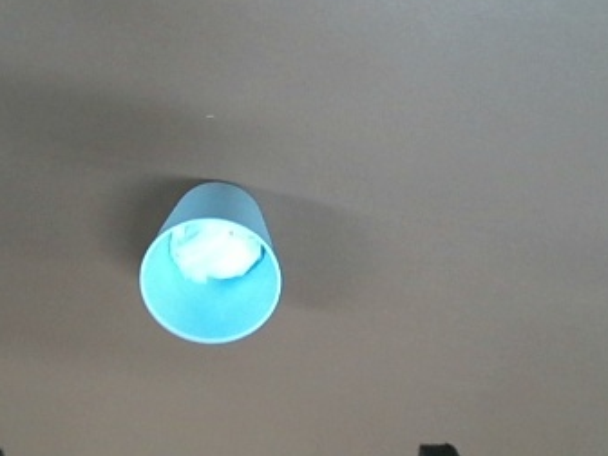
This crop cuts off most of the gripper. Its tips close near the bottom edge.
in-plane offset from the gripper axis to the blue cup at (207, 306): 0.02 meters to the left, 0.04 meters down
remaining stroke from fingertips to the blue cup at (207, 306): 0.26 meters
